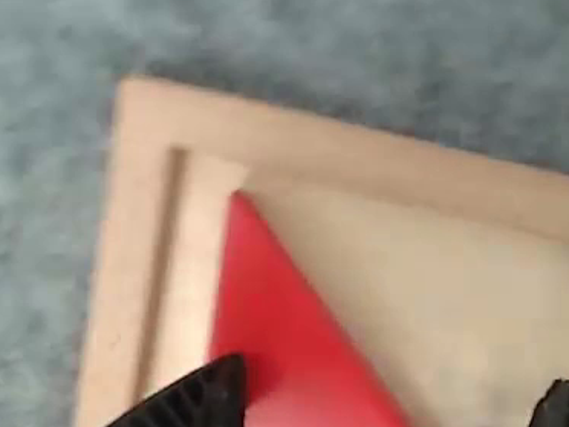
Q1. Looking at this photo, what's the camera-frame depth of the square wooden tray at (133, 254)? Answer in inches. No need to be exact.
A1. around 5 inches

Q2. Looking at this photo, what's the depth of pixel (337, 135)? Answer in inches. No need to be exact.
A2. around 4 inches

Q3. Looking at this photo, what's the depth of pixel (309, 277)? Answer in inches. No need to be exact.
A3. around 5 inches

